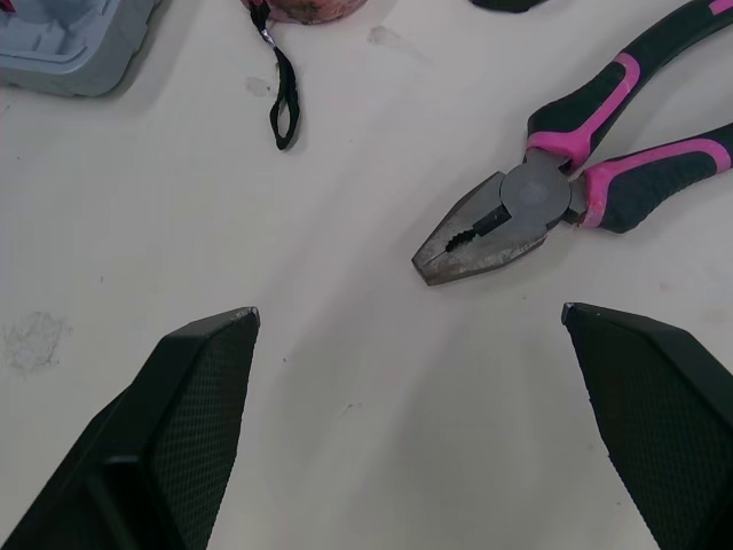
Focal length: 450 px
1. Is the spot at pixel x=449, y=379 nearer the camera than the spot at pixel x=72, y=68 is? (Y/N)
Y
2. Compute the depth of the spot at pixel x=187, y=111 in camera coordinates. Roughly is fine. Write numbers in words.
two hundred millimetres
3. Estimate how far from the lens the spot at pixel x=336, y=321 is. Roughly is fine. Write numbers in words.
one hundred sixty-three millimetres
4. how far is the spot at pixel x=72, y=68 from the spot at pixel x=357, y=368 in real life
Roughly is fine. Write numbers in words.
one hundred sixty-six millimetres
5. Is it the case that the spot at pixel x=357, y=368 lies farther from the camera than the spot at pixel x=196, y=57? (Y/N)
N
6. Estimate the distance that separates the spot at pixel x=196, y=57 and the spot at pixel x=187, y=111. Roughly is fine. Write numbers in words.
twenty-eight millimetres
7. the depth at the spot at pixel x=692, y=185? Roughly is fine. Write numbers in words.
one hundred fifty millimetres
